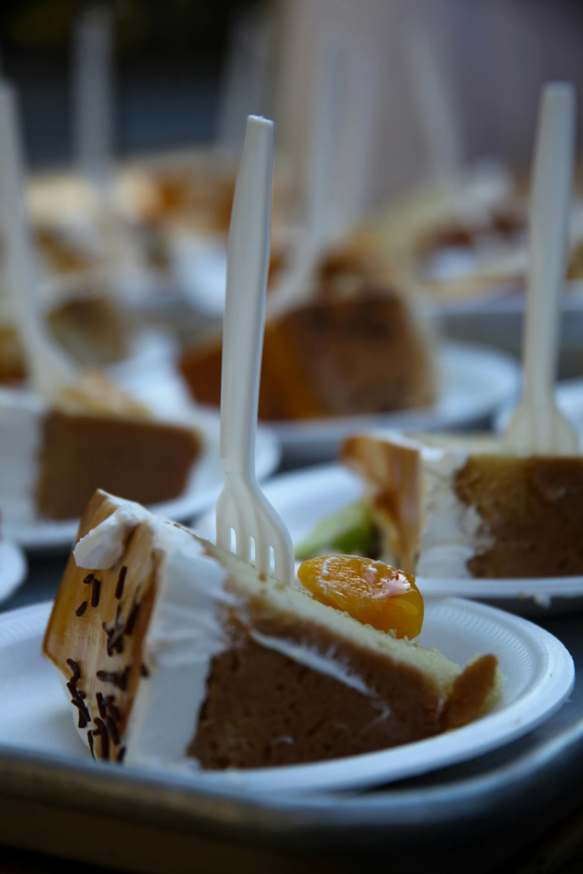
(1) Distance from the orange fruit slice at pixel 366,592 to the white plastic fork at pixel 247,363?
A: 6.9 cm B: 4.2 cm C: 11.2 cm D: 18.3 cm
Solution: A
(2) closer one? the slice of cake at pixel 233,655 / pixel 503,505
A: pixel 503,505 B: the slice of cake at pixel 233,655
Solution: B
(3) Along the viewing direction, how far away is pixel 534,545?
A: 47.7 cm B: 30.9 cm C: 20.0 cm
Solution: A
(4) Tell me the distance between the slice of cake at pixel 233,655 and the white plate in background at pixel 451,409.
A: 25.7 cm B: 18.0 cm C: 36.8 cm
Solution: C
(5) Depth reading at the white plate in background at pixel 451,409?
A: 121.7 cm B: 71.7 cm
Solution: B
(6) How far away from the viewer does the orange fruit slice at pixel 366,592 sit?
A: 25.2 cm B: 63.4 cm C: 15.9 cm D: 40.0 cm
Solution: D
(7) Tell me which of the white paper plate at pixel 169,510 and the white plastic fork at pixel 247,363 sits nearer to the lens.
A: the white paper plate B: the white plastic fork
Solution: B
